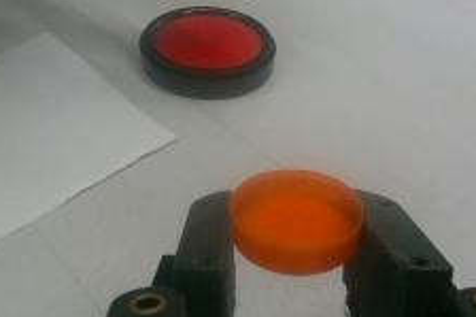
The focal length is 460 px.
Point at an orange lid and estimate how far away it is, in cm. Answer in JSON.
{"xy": [296, 209], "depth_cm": 8.7}
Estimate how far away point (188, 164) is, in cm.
19.1
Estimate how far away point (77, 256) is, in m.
0.158
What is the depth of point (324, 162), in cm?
19.8
